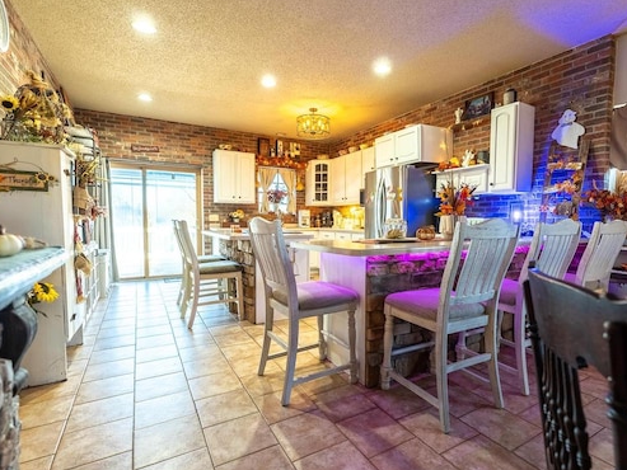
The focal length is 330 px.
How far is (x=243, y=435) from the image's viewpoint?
169 cm

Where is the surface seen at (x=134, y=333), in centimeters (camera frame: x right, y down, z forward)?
(-166, 92, 325)

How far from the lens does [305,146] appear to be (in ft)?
22.5

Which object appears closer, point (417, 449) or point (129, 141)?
point (417, 449)

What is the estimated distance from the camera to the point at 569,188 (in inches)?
115

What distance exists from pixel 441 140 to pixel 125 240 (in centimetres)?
524

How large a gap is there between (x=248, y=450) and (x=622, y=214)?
11.0ft

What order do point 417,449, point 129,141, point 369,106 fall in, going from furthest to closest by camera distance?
point 129,141
point 369,106
point 417,449

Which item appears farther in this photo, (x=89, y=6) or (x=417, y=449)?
(x=89, y=6)

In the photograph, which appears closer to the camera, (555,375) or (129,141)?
(555,375)

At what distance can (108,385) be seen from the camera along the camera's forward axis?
2273 millimetres

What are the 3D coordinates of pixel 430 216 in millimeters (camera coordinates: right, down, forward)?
(1610, -249, 4451)

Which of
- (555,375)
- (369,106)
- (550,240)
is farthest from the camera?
(369,106)

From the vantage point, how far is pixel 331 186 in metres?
6.46

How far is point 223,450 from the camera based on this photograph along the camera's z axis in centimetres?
160

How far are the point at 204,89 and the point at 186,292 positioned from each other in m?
2.46

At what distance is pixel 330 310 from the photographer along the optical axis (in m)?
2.01

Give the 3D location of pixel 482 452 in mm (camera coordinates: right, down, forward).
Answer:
(790, 1013, 1484)

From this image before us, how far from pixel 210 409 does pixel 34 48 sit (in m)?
3.58

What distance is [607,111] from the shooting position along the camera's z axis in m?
2.86

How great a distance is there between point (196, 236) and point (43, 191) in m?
4.03

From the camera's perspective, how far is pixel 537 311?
27.6 inches

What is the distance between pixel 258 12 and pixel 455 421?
311cm
